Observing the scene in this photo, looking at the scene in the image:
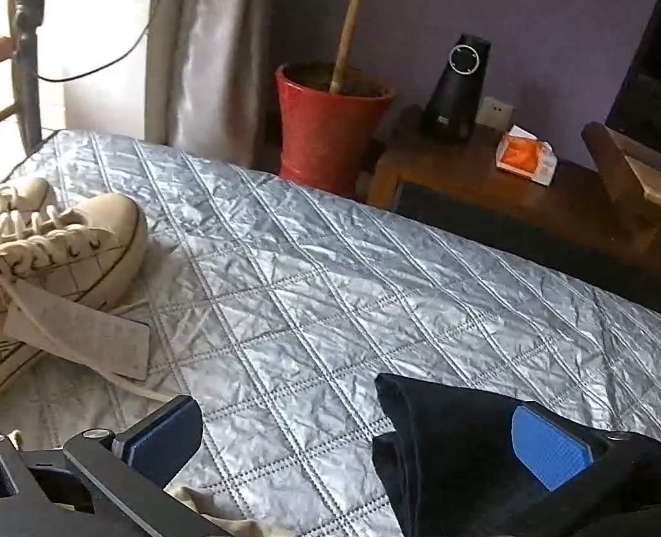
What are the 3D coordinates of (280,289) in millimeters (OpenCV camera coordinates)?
(-43, 18, 414)

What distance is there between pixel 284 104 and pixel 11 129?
88.6 centimetres

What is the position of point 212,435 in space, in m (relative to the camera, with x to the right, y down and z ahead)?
(-0.078, 0.108, 0.297)

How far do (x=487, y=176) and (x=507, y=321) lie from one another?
0.634m

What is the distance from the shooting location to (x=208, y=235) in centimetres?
44.8

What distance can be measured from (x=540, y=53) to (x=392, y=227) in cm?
91.9

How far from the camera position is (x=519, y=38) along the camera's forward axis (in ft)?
3.585

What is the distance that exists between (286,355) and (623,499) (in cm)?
30.4

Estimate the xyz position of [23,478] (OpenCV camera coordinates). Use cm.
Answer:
(-5.8, 3.8, 7.0)

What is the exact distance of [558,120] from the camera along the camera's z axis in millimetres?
1187

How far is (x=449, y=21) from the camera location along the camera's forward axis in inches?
43.94

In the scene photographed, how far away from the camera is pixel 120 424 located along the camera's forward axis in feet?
0.945

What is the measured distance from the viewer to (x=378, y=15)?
1.151 m

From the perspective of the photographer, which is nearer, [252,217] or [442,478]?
[442,478]

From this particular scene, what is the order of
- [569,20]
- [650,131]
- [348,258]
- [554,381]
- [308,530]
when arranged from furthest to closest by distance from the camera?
1. [569,20]
2. [650,131]
3. [348,258]
4. [554,381]
5. [308,530]

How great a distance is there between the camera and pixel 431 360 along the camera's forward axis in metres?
0.383

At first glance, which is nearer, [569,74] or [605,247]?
[605,247]

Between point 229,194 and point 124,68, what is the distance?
2.190 ft

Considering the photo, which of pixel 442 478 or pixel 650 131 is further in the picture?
pixel 650 131

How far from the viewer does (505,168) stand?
3.349 ft

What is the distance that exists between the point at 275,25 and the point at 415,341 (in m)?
1.092

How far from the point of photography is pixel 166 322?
1.184 feet

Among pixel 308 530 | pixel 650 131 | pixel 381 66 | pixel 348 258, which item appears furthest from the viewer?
pixel 381 66
